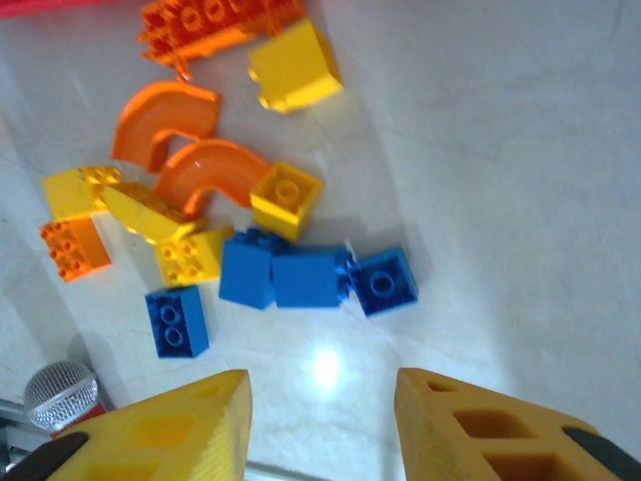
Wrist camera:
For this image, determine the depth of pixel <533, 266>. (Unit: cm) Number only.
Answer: 22.0
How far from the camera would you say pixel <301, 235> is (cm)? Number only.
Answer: 25.7
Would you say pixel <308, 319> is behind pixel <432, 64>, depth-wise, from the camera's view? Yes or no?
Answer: yes
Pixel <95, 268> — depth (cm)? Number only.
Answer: 29.4
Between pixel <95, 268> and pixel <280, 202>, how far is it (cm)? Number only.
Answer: 16.2
